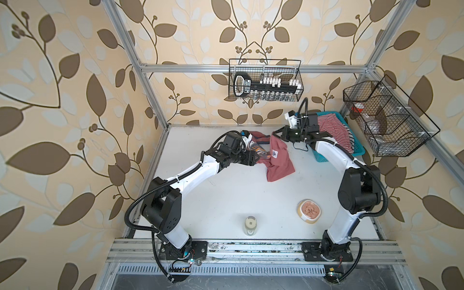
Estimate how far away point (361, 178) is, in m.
0.543
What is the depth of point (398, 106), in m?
0.730
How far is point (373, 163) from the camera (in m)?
0.928
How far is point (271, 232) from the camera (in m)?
0.808
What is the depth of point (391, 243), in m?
0.788
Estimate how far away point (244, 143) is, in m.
0.741
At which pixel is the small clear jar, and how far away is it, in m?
(250, 226), 0.725 m
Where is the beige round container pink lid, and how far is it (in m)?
(309, 211), 0.840 m
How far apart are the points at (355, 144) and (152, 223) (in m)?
1.069
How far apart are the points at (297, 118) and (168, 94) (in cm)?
76.5
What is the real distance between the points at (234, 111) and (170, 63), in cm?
46.2
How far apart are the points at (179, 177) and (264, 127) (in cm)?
82.6
